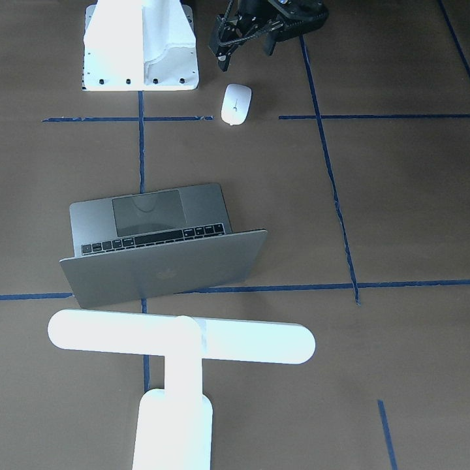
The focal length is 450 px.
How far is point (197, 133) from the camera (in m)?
0.99
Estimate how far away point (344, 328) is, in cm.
82.2
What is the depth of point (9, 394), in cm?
75.3
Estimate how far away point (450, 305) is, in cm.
85.0
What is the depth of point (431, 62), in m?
1.11
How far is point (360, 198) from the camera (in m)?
0.94
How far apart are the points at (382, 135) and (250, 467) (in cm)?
74.8
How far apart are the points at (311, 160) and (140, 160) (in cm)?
36.6
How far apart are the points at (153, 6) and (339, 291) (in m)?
0.67
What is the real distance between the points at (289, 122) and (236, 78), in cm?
16.7
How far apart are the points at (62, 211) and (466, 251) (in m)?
0.81
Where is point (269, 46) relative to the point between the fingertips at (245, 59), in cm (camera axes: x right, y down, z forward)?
4.2, -2.0, -0.5
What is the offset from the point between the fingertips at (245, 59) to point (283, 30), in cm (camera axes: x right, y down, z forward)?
2.4, 3.2, -17.6
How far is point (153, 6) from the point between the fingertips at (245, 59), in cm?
26.3
